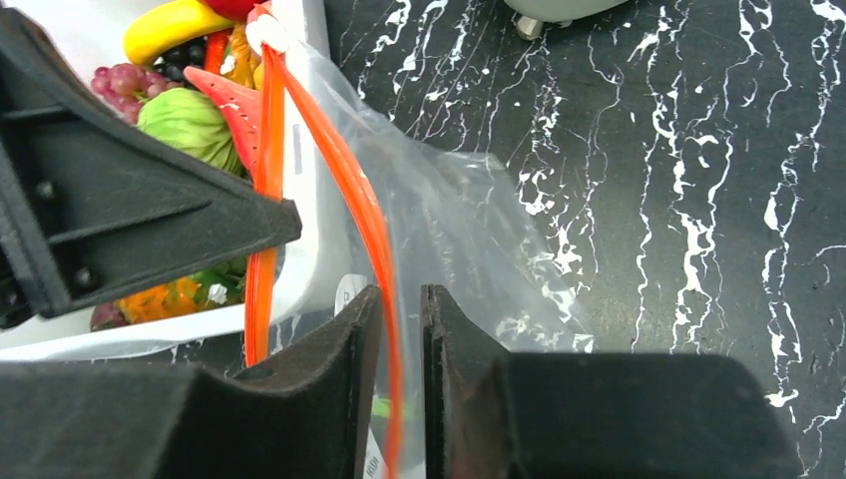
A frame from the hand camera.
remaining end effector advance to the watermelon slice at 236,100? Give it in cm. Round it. 24 centimetres
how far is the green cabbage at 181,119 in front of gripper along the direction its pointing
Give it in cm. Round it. 23 centimetres
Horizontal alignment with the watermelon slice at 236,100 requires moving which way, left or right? Left
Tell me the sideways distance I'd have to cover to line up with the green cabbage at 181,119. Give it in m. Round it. Left: 0.19 metres
